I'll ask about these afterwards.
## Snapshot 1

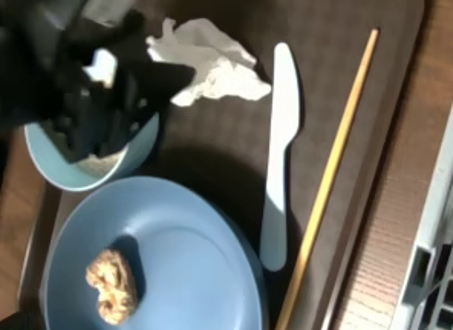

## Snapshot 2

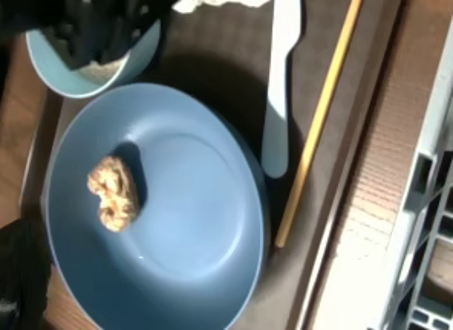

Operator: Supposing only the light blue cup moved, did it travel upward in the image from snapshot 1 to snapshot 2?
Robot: yes
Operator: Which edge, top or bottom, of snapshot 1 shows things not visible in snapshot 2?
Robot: top
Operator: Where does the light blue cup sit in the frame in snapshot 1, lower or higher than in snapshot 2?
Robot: lower
